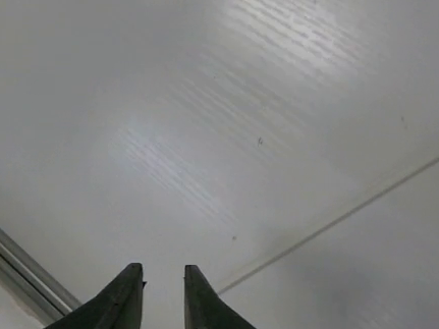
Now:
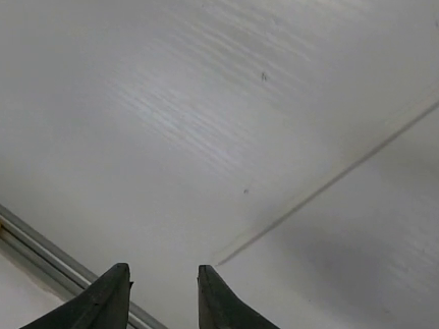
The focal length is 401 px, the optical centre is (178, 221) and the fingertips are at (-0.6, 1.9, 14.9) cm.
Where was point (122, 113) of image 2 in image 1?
[130, 157]
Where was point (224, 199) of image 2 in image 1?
[215, 243]
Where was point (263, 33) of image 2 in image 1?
[263, 106]
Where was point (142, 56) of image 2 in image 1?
[154, 110]
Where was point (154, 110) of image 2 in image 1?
[160, 158]
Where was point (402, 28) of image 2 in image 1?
[376, 117]
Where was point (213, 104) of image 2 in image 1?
[214, 159]
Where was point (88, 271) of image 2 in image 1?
[72, 298]
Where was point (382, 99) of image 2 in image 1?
[358, 171]
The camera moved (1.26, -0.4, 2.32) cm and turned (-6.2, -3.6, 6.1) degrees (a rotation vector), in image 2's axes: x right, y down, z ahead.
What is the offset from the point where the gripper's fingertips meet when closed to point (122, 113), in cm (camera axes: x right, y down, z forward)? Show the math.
Same point in image 1: (130, 157)
Lens distortion: small
Corrected for the turn = (130, 157) rotated by (6.2, 3.6, -6.1) degrees = (146, 116)
Shift in x = 146 - 122 = 24 px
Pixels from centre = 146 - 178 = -32 px
Depth = (focal length × move right - pixels from centre × move ahead) / shift = (401 × 1.26 - (-32) × 2.32) / 24 = (505.26 - (-74.24)) / 24 = 579.5 / 24 = 24.1 cm
Right of the camera = (x - centre x) × depth / focal length = (122 - 178) × 24.1 / 401 = -3.4 cm
Down from the camera = (y - centre y) × depth / focal length = (113 - 221) × 24.1 / 401 = -6.5 cm
From the fingertips = (right, down, depth) - fingertips = (-3.4, -6.5, 24.1) - (-0.6, 1.9, 14.9) = (-2.8, -8.4, 9.2) cm
Between the fingers? no
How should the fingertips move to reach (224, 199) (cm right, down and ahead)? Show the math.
Same point in image 1: (215, 243)
Lens distortion: small
Corrected for the turn = (215, 243) rotated by (6.2, 3.6, -6.1) degrees = (240, 194)
Shift in x = 240 - 224 = 16 px
Pixels from centre = 240 - 178 = 62 px
Depth = (focal length × move right - pixels from centre × move ahead) / shift = (401 × 1.26 - 62 × 2.32) / 16 = (505.26 - 143.84) / 16 = 361.42 / 16 = 22.6 cm
Right of the camera = (x - centre x) × depth / focal length = (224 - 178) × 22.6 / 401 = 2.6 cm
Down from the camera = (y - centre y) × depth / focal length = (199 - 221) × 22.6 / 401 = -1.2 cm
From the fingertips = (right, down, depth) - fingertips = (2.6, -1.2, 22.6) - (-0.6, 1.9, 14.9) = (3.2, -3.1, 7.7) cm
Between the fingers? no
